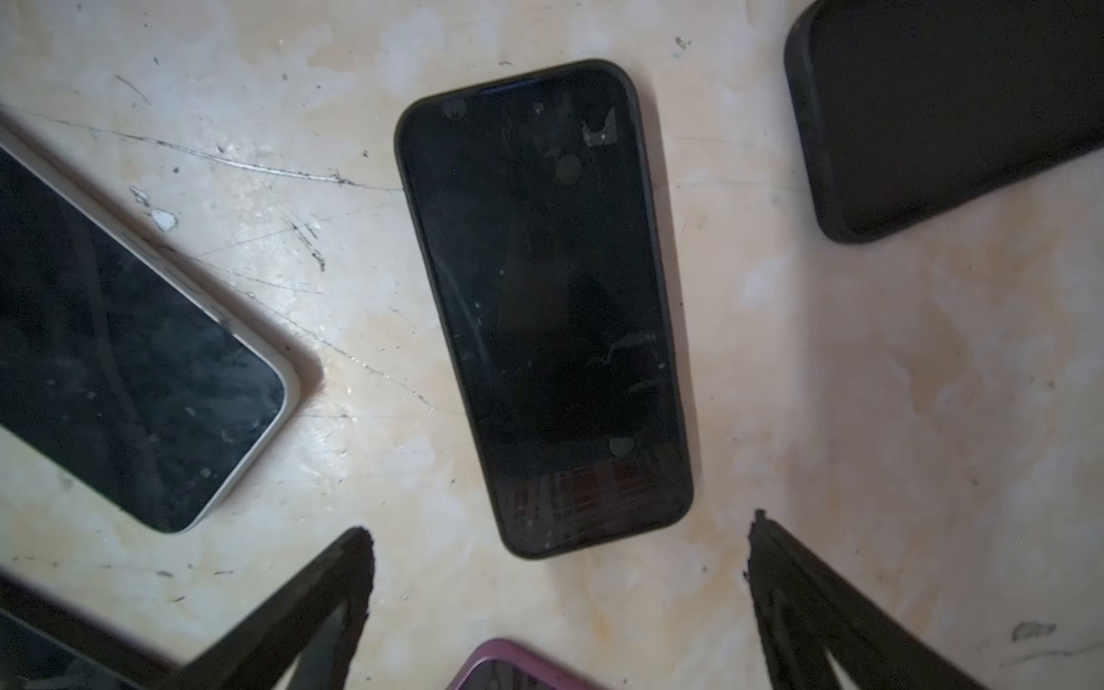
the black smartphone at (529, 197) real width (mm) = 74
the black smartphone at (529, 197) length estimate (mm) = 152
